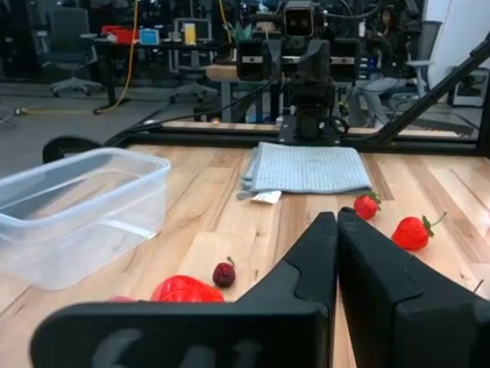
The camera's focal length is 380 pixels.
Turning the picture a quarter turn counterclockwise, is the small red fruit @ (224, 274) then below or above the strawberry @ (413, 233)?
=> below
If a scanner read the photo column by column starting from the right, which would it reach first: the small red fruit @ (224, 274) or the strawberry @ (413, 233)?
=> the strawberry
